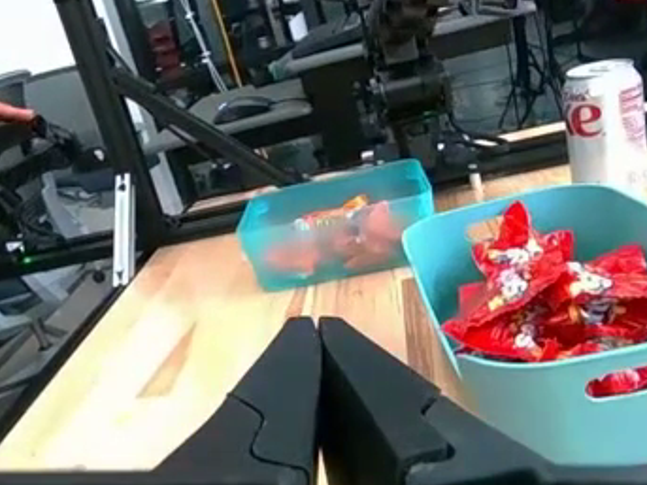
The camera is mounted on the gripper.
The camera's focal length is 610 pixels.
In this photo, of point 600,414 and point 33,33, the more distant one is point 33,33.
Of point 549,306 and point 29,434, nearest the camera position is point 549,306.
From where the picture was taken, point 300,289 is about 58.7 centimetres away.
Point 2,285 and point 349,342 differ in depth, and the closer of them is point 349,342.
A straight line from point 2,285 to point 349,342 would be 191.9 centimetres long.
